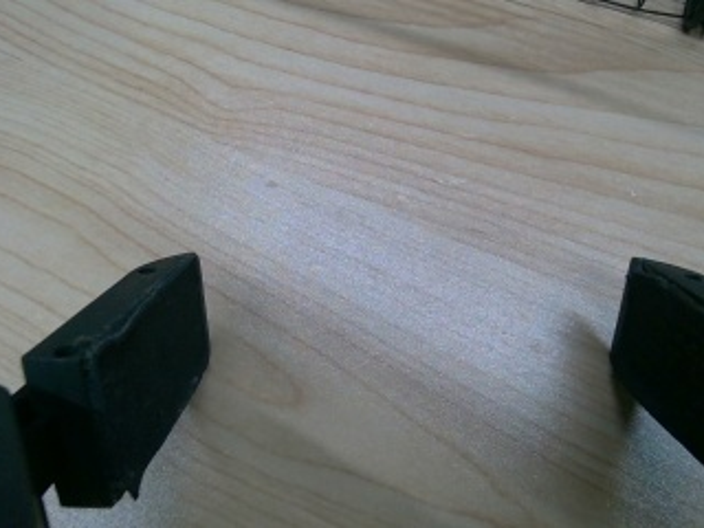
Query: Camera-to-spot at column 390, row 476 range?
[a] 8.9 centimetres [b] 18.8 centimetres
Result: [a] 8.9 centimetres
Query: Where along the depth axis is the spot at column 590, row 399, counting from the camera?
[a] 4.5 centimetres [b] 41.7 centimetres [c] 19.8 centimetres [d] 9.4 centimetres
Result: [d] 9.4 centimetres
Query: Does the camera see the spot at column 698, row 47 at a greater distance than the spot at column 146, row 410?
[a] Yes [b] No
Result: [a] Yes
